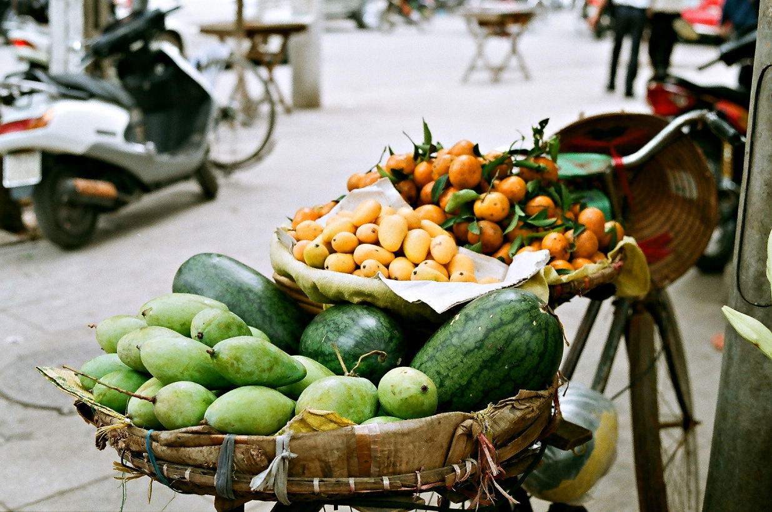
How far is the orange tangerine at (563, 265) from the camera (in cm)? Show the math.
Opposite edges: (549, 264), (572, 265)
Real span ≈ 4.0 cm
Span in pixels = √((572 − 549)² + (265 − 264)²) = 23 px
Focal length ≈ 1600 px
Distance from the camera = focal length × real span ÷ span in pixels = 1600 × 4.0 ÷ 23 = 278.3 cm
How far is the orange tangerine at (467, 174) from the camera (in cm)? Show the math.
Opposite edges: (465, 154), (465, 188)
Real span ≈ 6.3 cm
Span in pixels = 188 − 154 = 34 px
Distance from the camera = focal length × real span ÷ span in pixels = 1600 × 6.3 ÷ 34 = 296.5 cm
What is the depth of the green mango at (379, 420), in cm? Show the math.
Opposite edges: (362, 422), (402, 419)
Real span ≈ 6.1 cm
Span in pixels = √((402 − 362)² + (422 − 419)²) = 40 px
Distance from the camera = focal length × real span ÷ span in pixels = 1600 × 6.1 ÷ 40 = 244.0 cm
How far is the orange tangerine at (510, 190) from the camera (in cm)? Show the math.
Opposite edges: (500, 181), (523, 198)
Real span ≈ 5.3 cm
Span in pixels = √((523 − 500)² + (198 − 181)²) = 29 px
Distance from the camera = focal length × real span ÷ span in pixels = 1600 × 5.3 ÷ 29 = 292.4 cm
